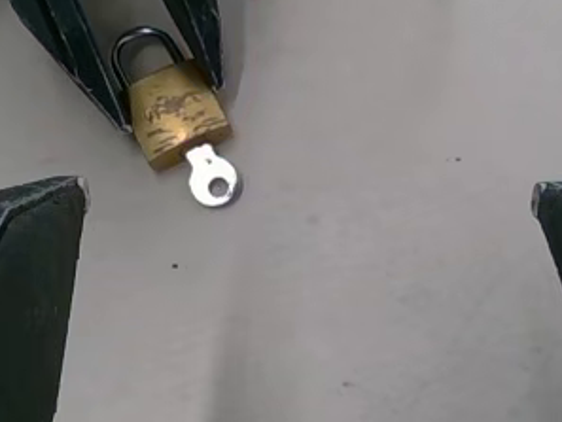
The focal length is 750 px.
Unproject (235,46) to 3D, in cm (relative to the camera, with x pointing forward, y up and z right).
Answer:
(19.6, 4.4, -1.2)

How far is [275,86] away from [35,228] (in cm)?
11.8

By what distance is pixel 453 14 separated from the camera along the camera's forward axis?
0.199m

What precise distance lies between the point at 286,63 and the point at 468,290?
0.073m

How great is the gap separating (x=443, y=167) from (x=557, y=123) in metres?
0.031

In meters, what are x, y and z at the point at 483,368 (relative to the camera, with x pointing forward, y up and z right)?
(0.167, -0.034, 0.044)

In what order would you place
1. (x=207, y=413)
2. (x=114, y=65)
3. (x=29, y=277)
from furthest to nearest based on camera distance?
(x=114, y=65) → (x=207, y=413) → (x=29, y=277)

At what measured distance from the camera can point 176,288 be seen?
0.173m

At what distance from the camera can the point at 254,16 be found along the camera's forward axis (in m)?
0.199

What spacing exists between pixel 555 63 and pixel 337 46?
56 mm

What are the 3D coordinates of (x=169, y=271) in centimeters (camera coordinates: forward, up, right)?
(17.4, -1.4, -2.6)

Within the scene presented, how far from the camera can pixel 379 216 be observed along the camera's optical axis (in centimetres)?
17.9

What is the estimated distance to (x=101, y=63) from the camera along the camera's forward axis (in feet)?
0.592

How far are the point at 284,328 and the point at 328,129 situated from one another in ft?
0.168

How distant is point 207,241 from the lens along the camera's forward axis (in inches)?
6.96

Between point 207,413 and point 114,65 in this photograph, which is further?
point 114,65

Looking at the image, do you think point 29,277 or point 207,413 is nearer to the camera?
point 29,277

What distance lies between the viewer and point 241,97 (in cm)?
19.1

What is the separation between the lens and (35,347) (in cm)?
8.0

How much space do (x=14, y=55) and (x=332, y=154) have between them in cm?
8.9

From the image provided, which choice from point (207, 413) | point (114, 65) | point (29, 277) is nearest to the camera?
point (29, 277)

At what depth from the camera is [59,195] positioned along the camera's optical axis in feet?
0.303
